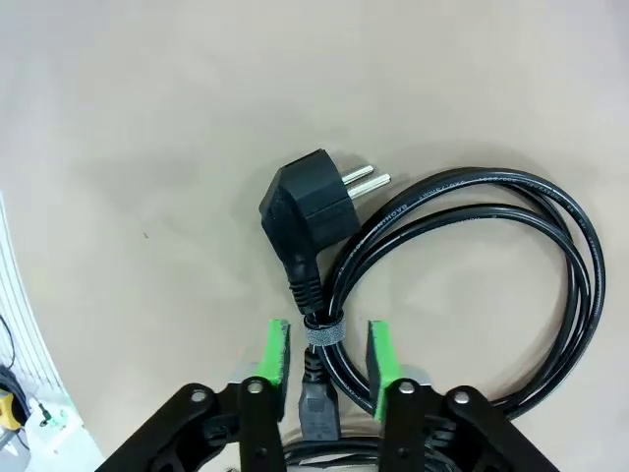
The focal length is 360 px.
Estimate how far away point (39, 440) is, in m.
0.41
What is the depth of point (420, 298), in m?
0.17
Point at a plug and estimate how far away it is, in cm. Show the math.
Location: (307, 206)
Edges: (262, 200), (339, 241)
Apparent size = sqrt((339 - 262)^2 + (241 - 200)^2) = 87 px
Real size: about 3.3 cm
Distance = focal length * real size / apparent size = 360 * 3.3 / 87 = 13.7 cm
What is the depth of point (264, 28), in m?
0.14
